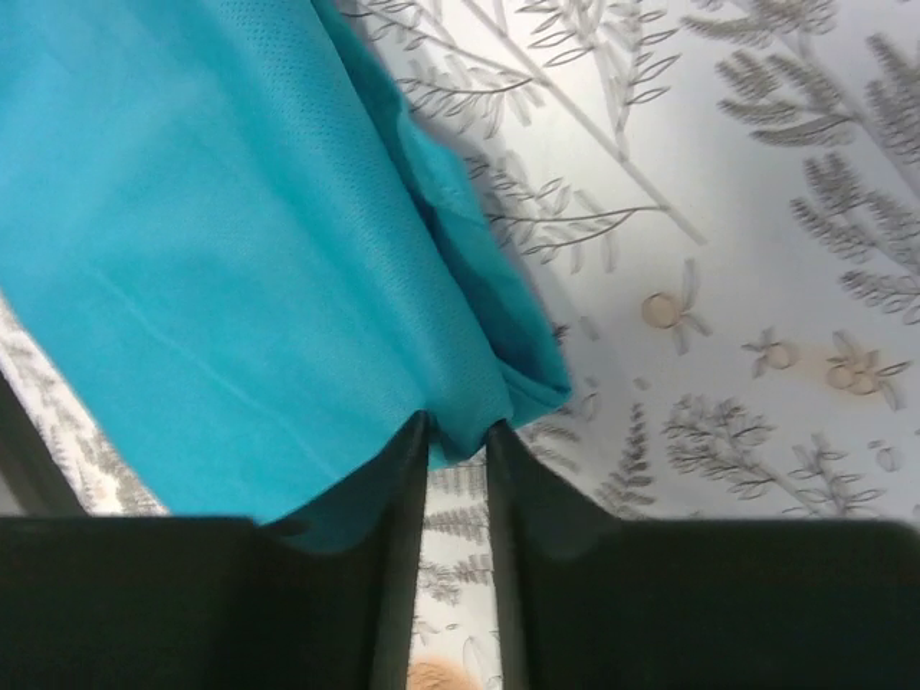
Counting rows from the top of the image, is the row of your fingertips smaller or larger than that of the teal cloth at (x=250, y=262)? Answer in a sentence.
The row number is larger for the fingertips.
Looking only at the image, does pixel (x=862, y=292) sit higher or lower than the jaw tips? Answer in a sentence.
Pixel (x=862, y=292) is higher in the image.
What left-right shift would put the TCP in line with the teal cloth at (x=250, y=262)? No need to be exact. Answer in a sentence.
The lateral offset of the teal cloth at (x=250, y=262) from the gripper fingertips is 7 cm left.
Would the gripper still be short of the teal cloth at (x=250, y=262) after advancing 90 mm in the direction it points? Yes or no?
no
